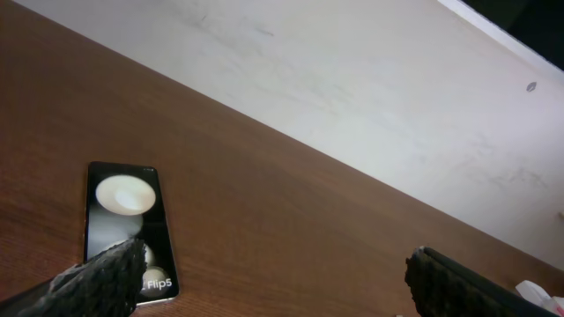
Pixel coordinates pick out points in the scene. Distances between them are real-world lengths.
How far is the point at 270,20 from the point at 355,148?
0.33m

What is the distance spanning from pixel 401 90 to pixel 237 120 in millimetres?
345

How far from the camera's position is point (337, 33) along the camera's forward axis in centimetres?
54.0

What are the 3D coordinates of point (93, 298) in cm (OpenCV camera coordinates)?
(-4.7, 3.5, 7.1)

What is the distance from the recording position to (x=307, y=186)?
51.1 centimetres

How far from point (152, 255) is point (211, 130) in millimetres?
280

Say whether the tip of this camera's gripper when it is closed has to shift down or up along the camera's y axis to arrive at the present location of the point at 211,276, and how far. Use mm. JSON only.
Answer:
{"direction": "down", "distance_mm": 81}

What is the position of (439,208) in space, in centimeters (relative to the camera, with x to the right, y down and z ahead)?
(40.9, 12.8, 74.1)

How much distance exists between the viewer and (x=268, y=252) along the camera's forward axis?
1.117 ft

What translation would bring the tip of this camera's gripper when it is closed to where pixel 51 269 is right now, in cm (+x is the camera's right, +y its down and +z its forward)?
(-17.6, 5.1, 12.2)

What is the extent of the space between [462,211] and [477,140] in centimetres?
20.9

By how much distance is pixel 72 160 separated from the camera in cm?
30.7

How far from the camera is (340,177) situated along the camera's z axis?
0.61 meters

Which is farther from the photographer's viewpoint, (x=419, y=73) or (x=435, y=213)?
(x=435, y=213)

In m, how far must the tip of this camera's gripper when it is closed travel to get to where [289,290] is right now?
0.24

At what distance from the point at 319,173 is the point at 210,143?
228 millimetres

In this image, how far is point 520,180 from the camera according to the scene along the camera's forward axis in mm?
694

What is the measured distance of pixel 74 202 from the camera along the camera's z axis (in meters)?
0.27

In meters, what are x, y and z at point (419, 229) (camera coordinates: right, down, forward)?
(0.283, 0.146, 0.591)

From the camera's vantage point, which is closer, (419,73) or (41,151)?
(41,151)

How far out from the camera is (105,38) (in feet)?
1.81

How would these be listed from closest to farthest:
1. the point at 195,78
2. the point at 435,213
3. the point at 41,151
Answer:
the point at 41,151 → the point at 195,78 → the point at 435,213

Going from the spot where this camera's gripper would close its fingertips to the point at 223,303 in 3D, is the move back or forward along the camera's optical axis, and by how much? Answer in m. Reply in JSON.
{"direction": "forward", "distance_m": 0.167}

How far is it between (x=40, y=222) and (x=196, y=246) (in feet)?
0.44

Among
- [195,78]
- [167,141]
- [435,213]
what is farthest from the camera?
[435,213]

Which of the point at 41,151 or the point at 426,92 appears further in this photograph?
the point at 426,92

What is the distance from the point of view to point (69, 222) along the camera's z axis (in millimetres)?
252
